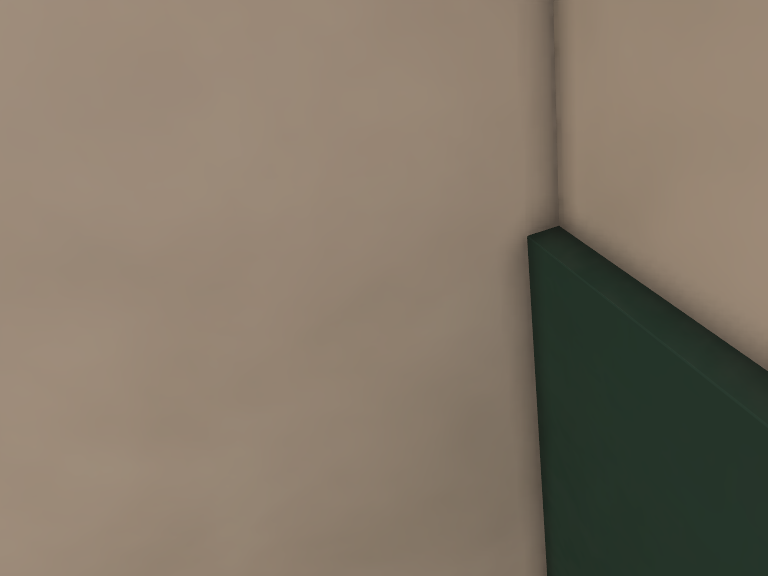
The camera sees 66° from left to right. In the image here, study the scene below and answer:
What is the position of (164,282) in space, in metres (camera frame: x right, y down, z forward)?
(-0.234, -0.006, 0.627)

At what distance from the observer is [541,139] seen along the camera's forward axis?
26.74 inches

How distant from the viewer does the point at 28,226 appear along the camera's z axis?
562mm

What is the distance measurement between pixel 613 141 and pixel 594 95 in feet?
0.167

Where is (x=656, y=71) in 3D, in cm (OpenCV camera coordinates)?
(22.9, -18.2, 49.5)

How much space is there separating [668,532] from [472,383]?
0.299 m

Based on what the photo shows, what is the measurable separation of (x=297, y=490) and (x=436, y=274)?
36.9 centimetres

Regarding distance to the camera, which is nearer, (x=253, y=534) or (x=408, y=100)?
(x=408, y=100)

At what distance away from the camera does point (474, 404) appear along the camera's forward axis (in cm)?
85.0

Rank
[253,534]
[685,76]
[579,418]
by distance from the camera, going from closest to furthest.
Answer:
[685,76] < [579,418] < [253,534]

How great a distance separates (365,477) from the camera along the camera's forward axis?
855 mm

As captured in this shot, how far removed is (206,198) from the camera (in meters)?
0.599

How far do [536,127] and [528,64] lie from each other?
71 millimetres

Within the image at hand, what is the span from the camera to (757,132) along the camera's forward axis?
41.7 cm

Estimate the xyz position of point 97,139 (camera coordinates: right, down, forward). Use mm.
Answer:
(-265, -137, 544)

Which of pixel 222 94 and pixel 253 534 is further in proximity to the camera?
pixel 253 534

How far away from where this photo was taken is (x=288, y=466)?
0.801 m

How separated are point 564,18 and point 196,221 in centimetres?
42.9

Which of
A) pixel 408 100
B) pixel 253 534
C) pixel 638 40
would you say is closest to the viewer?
pixel 638 40

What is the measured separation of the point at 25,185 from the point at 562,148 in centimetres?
55.8

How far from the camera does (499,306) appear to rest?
778 mm

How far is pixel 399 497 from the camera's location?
0.897 meters

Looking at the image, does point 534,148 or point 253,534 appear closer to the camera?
point 534,148
